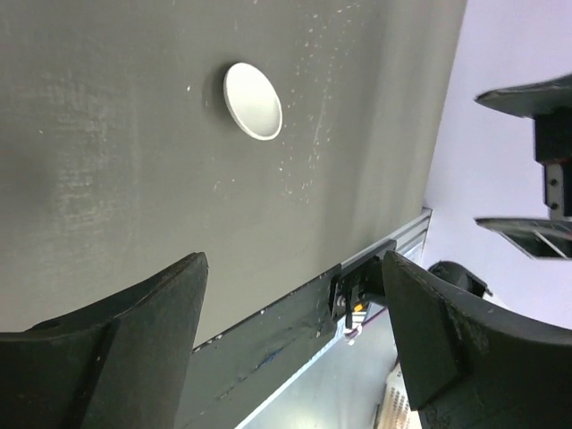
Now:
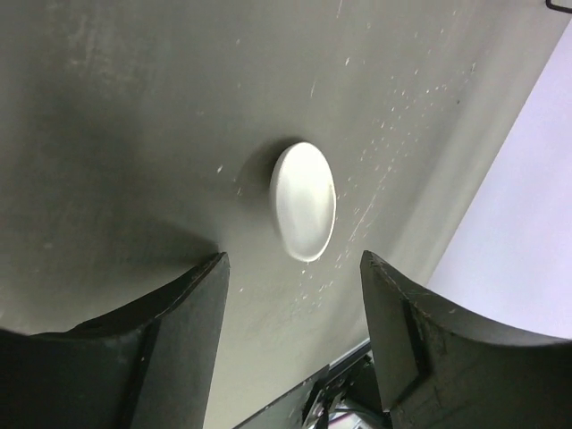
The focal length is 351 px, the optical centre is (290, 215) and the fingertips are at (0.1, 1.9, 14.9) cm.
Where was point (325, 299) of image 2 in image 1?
[311, 197]
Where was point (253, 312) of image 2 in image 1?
[248, 200]
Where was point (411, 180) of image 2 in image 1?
[357, 89]
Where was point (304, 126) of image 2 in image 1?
[238, 51]
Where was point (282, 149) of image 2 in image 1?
[227, 70]
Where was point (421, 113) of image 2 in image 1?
[341, 30]
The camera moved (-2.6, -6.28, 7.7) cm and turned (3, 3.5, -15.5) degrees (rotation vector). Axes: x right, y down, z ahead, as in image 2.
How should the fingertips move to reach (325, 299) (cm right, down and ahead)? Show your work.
Same point in image 1: (311, 197)
Lens distortion: small
With the camera's turn undone = (311, 197) rotated by (-3, -3.5, 15.5) degrees = (291, 219)
Parallax in y = 219 − 299 = -80 px
Pixels from centre = 219 − 215 = 4 px
Depth = (focal length × move down − pixels from centre × move ahead) ÷ parallax = (351 × (-6.28) − 4 × 7.7) ÷ (-80) = (-2204.28 − 30.8) ÷ (-80) = -2235.08 ÷ (-80) = 27.9 cm
Right of the camera = (x − centre x) × depth ÷ focal length = (325 − 290) × 27.9 ÷ 351 = 2.8 cm
Down from the camera = (y − centre y) × depth ÷ focal length = (299 − 215) × 27.9 ÷ 351 = 6.7 cm
From the fingertips = (right, down, depth) − fingertips = (2.8, 6.7, 27.9) − (0.1, 1.9, 14.9) = (2.7, 4.8, 13.0) cm
Between the fingers? no
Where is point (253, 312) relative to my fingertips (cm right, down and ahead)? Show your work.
Same point in image 1: (248, 200)
Lens distortion: small
With the camera's turn undone = (248, 200) rotated by (-3, -3.5, 15.5) degrees = (230, 204)
Parallax in y = 204 − 312 = -108 px
Pixels from centre = 204 − 215 = -11 px
Depth = (focal length × move down − pixels from centre × move ahead) ÷ parallax = (351 × (-6.28) − (-11) × 7.7) ÷ (-108) = (-2204.28 − (-84.7)) ÷ (-108) = -2119.58 ÷ (-108) = 19.6 cm
Right of the camera = (x − centre x) × depth ÷ focal length = (253 − 290) × 19.6 ÷ 351 = -2.1 cm
Down from the camera = (y − centre y) × depth ÷ focal length = (312 − 215) × 19.6 ÷ 351 = 5.4 cm
From the fingertips = (right, down, depth) − fingertips = (-2.1, 5.4, 19.6) − (0.1, 1.9, 14.9) = (-2.2, 3.5, 4.7) cm
Between the fingers? no
